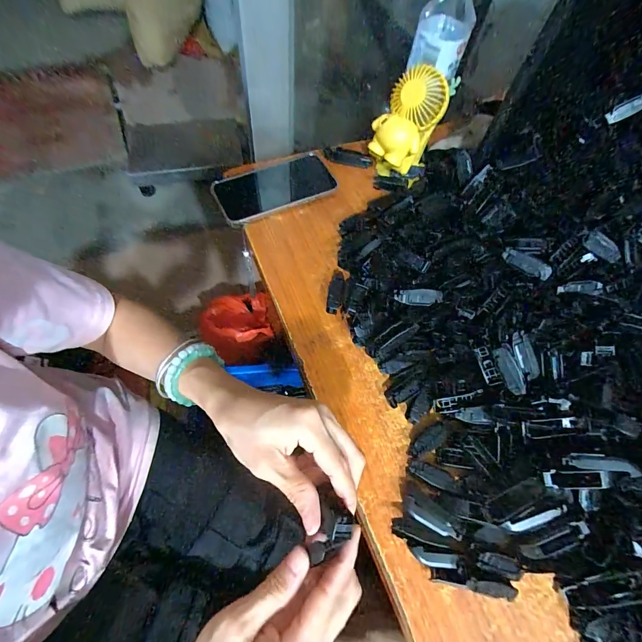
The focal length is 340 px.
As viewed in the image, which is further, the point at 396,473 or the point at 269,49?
the point at 269,49

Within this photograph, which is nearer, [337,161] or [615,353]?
[615,353]

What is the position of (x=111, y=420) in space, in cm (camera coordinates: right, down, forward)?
(-24.9, 11.8, 40.0)

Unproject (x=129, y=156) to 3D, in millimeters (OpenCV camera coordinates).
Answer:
(-798, -685, 1403)

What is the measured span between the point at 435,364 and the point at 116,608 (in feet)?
1.376

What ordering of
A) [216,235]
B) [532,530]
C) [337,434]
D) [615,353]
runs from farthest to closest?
[216,235] > [615,353] > [532,530] > [337,434]

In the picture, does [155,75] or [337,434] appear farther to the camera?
[155,75]

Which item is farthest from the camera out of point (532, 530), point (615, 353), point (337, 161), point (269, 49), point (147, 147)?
point (147, 147)

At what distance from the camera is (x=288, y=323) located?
39.5 cm

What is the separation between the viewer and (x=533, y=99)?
0.408m

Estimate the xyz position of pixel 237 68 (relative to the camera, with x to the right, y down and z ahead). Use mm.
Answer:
(-381, -1146, 1543)

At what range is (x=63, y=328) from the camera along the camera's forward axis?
28.0cm

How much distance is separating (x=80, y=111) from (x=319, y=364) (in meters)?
1.757

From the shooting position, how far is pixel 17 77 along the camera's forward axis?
1.471 metres

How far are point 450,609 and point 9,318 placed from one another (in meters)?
0.413

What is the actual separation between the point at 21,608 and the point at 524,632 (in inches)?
16.38

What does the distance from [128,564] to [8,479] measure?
235 millimetres

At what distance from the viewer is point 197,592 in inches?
14.82

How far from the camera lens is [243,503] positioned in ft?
1.496

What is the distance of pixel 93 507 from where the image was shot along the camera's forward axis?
0.335m

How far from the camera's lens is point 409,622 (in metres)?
0.282

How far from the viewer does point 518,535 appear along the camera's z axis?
0.933 feet

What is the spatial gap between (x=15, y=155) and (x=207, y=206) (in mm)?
915
